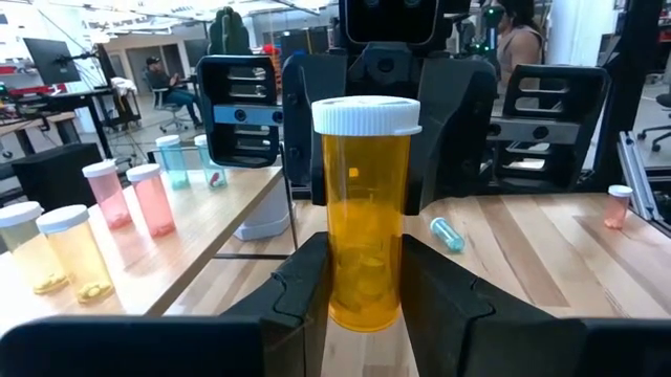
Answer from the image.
1. What's the camera's distance to the orange medicine bottle located at (365, 209)?
8.4 centimeters
2. What's the distance to pixel (74, 53) from the camera position?
354.7 centimeters
3. Let me know the depth of pixel (148, 220).
29.7 centimeters
4. Verify: pixel (612, 225) has smaller depth from the camera than pixel (536, 177). Yes or no?
no
5. Report the depth value at pixel (351, 147).
8.0 centimeters
6. How far apart, point to point, are the orange medicine bottle located at (365, 209) and pixel (536, 177)?
11.1 centimeters
7. i need the depth for pixel (356, 250)
8.8 centimeters
8. Guess how far pixel (504, 335) is from the lens.
5.1 centimeters
